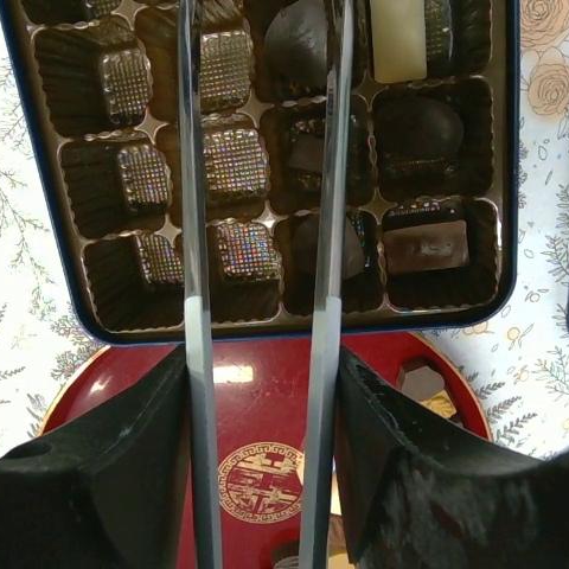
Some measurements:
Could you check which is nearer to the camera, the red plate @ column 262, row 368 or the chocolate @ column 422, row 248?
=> Looks like the chocolate.
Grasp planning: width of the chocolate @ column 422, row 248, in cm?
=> About 1.9 cm, judging by the image.
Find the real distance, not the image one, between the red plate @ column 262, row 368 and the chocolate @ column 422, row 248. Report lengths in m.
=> Roughly 0.150 m.
